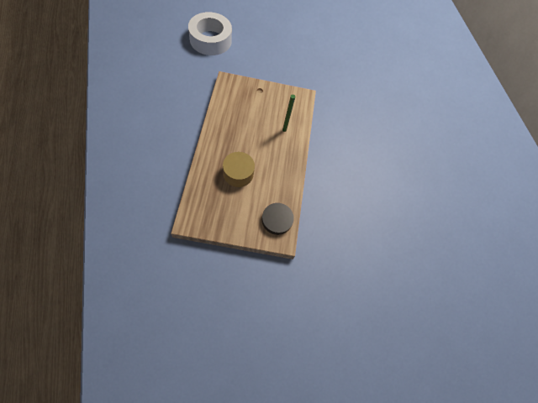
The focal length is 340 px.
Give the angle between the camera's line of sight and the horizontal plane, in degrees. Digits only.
65
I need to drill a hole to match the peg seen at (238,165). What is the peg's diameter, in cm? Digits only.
3
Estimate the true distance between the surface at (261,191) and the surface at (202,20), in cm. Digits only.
24
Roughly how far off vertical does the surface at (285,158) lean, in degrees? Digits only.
90
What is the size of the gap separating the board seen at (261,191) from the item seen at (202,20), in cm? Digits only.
4
